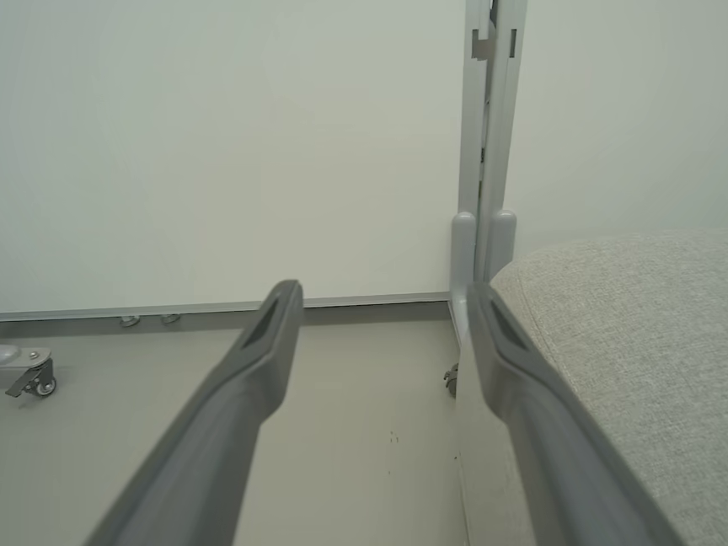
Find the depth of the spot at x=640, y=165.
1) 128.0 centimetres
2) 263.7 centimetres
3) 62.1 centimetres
3
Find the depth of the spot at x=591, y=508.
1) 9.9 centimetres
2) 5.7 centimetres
2
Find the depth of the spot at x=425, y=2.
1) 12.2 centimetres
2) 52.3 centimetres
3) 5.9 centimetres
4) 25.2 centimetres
2
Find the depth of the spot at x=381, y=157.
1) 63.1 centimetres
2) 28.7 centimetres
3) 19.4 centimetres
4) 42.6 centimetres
1
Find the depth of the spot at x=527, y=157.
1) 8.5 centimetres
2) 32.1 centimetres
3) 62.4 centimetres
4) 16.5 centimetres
3
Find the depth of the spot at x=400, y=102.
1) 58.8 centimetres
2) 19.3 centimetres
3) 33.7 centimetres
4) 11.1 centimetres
1
